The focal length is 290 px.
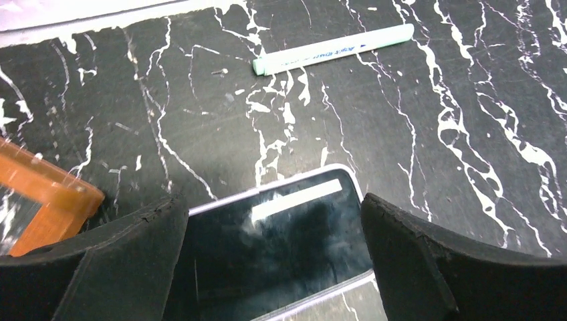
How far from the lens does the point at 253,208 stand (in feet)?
0.575

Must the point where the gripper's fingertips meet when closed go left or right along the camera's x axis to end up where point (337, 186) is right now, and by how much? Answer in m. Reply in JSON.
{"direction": "right", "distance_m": 0.041}

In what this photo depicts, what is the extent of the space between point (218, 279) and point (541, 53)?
313mm

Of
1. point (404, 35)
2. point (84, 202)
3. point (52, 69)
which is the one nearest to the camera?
point (84, 202)

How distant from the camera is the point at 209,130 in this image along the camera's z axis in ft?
0.606

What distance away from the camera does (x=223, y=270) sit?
0.167 m

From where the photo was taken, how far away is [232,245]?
170mm

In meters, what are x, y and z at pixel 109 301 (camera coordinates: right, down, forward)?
(-0.048, 0.039, 0.080)

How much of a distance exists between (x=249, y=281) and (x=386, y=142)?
0.132 meters

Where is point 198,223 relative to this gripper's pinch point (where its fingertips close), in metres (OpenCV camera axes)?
(-0.045, 0.017, 0.020)

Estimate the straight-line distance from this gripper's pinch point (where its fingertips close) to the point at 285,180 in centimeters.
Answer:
3.7

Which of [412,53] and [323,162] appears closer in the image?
[323,162]

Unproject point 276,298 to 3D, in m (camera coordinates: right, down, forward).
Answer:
(-0.001, 0.080, 0.170)

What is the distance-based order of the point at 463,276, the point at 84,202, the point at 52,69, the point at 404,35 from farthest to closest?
the point at 404,35 → the point at 52,69 → the point at 84,202 → the point at 463,276

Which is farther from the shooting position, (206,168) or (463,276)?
(206,168)

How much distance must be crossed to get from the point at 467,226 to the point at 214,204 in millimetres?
180

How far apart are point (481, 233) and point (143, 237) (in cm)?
22.5

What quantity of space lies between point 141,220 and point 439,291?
0.097m

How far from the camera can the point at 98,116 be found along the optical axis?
0.174m

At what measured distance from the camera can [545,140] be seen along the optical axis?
0.231 m

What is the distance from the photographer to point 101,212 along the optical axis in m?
0.167

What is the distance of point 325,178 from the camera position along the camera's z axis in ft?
0.609

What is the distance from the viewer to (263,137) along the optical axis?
19.0cm

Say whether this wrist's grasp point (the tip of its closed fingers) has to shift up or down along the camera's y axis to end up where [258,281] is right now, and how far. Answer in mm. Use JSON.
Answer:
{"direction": "down", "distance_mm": 52}

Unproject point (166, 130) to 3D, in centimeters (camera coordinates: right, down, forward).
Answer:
(-7.0, -2.0, 18.0)

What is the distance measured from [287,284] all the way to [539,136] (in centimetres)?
23.4

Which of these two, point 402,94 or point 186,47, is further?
point 402,94
